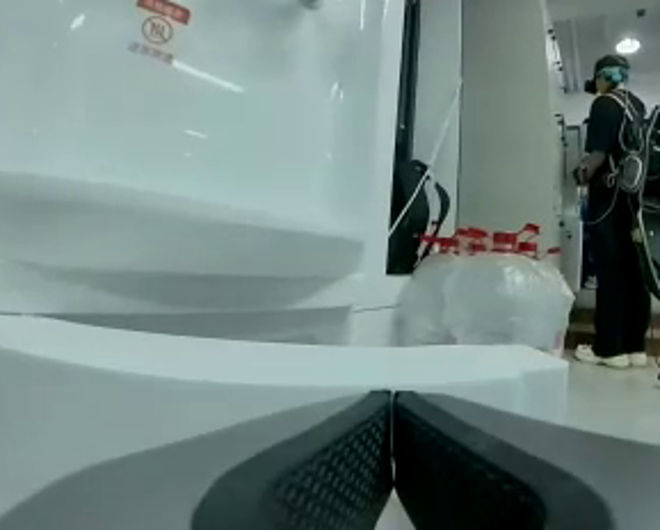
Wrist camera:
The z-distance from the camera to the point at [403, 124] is 4.9 feet.
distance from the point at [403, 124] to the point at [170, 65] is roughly 4.9 feet
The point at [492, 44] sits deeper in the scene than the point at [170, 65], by 3.5 feet.
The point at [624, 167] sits 3.6 feet from the camera.
